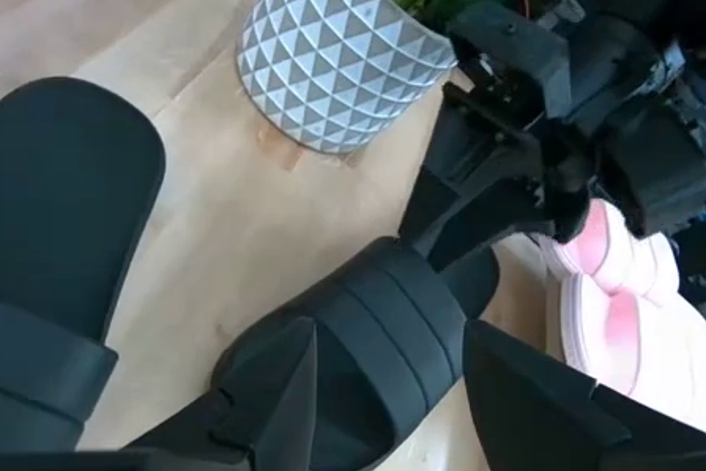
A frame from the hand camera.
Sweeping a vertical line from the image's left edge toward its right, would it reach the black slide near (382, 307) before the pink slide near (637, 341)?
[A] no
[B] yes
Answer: B
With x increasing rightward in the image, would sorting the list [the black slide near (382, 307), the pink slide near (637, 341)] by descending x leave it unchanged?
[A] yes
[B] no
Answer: B
